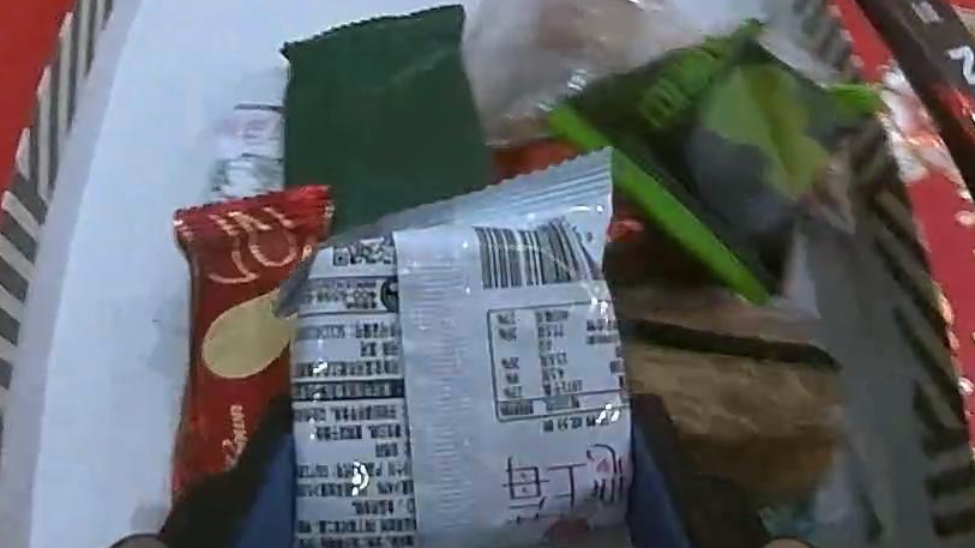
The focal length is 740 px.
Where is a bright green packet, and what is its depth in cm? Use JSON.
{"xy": [724, 143], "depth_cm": 14.3}
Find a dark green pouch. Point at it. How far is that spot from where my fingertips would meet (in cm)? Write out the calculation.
Where the fingertips would meet: pixel (458, 414), depth ≈ 13.1 cm
Dark green pouch: pixel (383, 119), depth ≈ 17.6 cm
Ahead = object depth - fingertip depth = 17.6 - 13.1 = 4.5 cm
Right of the fingertips ≈ -1.8 cm
Down from the fingertips ≈ -6.0 cm
Straight-line distance = √(ahead² + right² + down²) = √(4.5² + (-1.8)² + (-6.0)²) = 7.7 cm
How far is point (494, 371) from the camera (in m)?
0.109
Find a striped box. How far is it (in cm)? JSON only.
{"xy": [74, 68], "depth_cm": 18.4}
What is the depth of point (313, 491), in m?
0.103
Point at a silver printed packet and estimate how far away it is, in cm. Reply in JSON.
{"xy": [461, 359], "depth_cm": 10.9}
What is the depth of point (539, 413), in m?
0.107
